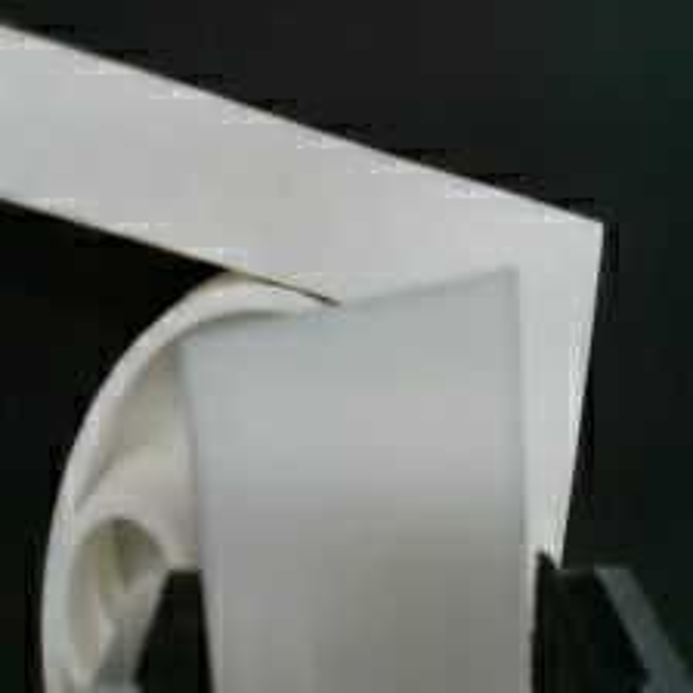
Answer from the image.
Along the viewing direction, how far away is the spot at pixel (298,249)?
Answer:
That's 4 in.
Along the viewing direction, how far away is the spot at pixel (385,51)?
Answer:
That's 5 in.
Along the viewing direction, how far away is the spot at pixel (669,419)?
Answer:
That's 6 in.
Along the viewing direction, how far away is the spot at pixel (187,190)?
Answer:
That's 4 in.
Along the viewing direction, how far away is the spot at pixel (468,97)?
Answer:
That's 5 in.
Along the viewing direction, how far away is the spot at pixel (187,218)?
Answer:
That's 4 in.
